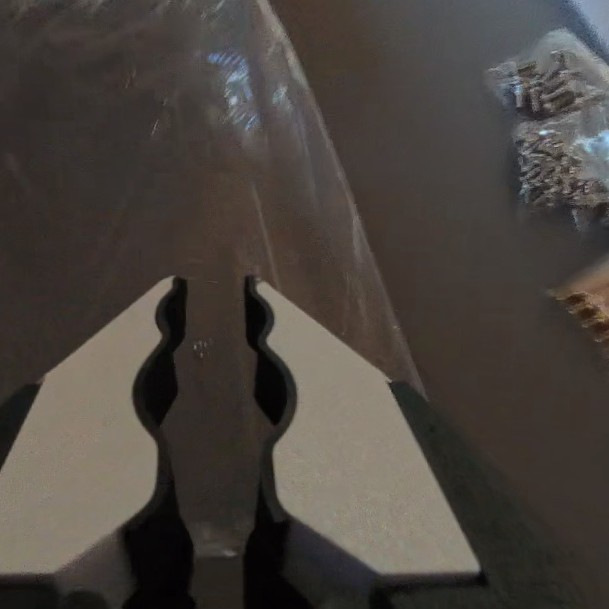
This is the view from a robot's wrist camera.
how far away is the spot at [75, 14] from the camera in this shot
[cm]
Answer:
~23.6 cm
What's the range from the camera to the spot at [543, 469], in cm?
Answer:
~19.5 cm
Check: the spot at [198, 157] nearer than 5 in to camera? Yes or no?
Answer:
No
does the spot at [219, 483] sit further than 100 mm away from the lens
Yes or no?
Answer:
Yes
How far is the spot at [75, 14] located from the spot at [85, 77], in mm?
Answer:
~36 mm
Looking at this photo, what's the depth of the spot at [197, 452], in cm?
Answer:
~18.5 cm
